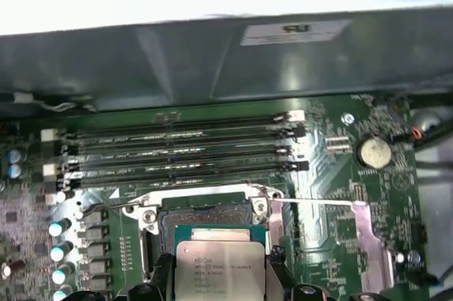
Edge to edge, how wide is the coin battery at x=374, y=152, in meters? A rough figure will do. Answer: 0.02 meters
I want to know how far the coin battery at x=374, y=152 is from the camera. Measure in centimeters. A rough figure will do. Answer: 20 centimeters
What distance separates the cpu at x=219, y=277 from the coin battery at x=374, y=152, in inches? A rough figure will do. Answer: 5 inches
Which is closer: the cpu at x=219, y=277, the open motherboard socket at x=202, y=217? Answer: The cpu
